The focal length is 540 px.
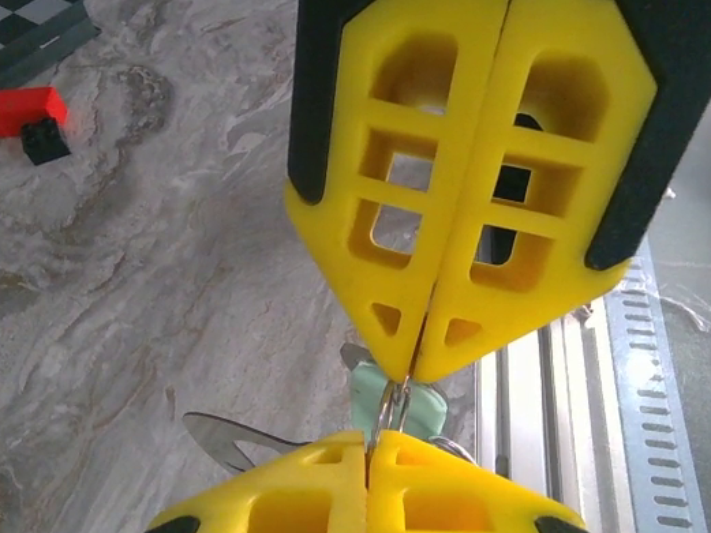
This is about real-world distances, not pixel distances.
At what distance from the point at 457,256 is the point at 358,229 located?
0.017 m

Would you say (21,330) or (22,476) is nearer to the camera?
(22,476)

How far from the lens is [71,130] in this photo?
489 mm

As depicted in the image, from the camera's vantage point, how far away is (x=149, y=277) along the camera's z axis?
40.0 centimetres

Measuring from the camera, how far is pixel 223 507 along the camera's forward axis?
0.218ft

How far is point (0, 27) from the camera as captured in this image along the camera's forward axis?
51.1cm

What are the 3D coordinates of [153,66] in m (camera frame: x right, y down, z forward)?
(-0.204, -0.203, 0.537)

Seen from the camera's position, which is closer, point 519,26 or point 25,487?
point 519,26

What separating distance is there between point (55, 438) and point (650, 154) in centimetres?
37.3

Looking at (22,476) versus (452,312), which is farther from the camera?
(22,476)

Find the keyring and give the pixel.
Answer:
(390, 405)

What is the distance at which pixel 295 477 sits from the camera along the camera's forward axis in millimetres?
74

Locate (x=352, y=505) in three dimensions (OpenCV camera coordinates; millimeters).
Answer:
(0, 30, 67)

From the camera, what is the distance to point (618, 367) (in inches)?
13.99

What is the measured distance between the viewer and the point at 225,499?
6.9 centimetres

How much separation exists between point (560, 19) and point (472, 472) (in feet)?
0.197

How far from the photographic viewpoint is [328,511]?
71 millimetres

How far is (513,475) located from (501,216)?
28.6 cm
